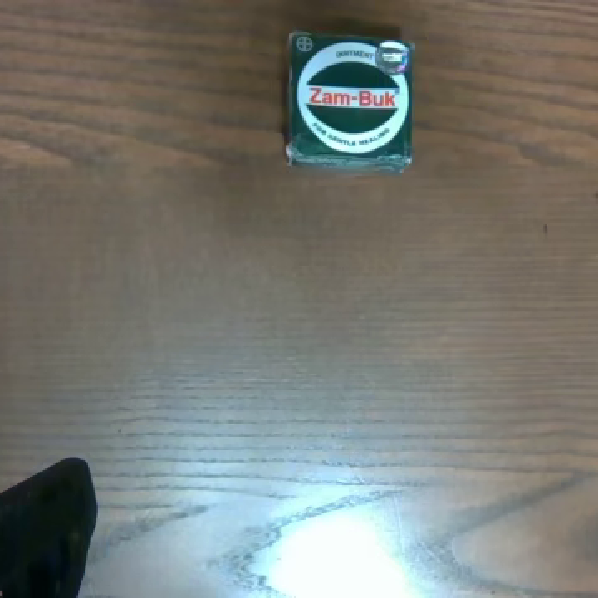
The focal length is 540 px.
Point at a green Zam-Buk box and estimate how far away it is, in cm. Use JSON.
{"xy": [351, 72], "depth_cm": 26.9}
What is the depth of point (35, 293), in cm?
27.7
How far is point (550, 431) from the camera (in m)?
0.313
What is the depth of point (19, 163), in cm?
27.4
